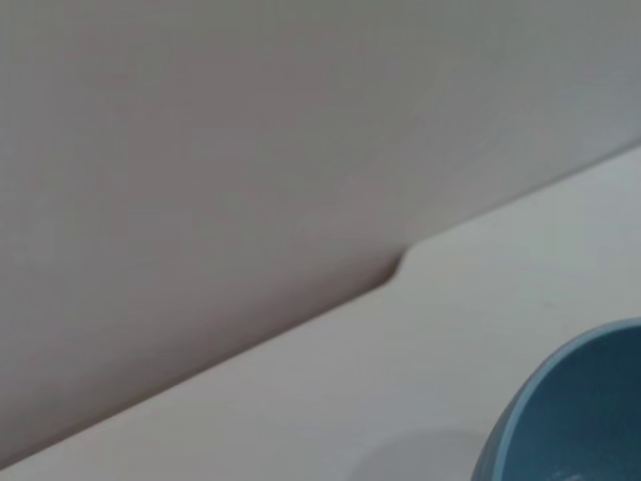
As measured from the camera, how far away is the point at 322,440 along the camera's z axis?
1.066ft

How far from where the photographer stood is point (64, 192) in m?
0.261

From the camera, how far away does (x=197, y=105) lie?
0.275 meters

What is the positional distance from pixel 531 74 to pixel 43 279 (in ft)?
1.119

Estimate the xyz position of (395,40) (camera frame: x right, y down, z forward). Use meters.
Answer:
(0.043, -0.108, 0.327)

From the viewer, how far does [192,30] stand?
252mm

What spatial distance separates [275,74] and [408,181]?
0.153 m

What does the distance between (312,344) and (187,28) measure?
0.204 m

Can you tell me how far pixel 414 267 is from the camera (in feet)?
1.477

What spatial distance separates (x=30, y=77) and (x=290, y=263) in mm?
200

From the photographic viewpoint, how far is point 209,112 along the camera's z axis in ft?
0.923

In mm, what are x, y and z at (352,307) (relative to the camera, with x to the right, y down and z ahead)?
(26, 43, 409)

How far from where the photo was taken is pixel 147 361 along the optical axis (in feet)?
1.173

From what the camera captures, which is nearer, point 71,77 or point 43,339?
point 71,77

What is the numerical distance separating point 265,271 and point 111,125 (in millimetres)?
148

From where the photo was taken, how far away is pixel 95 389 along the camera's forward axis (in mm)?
345

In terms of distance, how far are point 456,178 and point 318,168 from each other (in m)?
0.144

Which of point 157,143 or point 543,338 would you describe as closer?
point 157,143

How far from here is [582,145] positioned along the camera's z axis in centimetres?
55.4

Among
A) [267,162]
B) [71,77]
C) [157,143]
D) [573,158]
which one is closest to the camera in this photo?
[71,77]

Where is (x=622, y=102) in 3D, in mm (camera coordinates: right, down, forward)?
(276, -126, 552)

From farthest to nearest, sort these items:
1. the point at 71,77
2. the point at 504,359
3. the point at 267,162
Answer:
the point at 504,359, the point at 267,162, the point at 71,77

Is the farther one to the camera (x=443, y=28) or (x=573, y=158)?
(x=573, y=158)
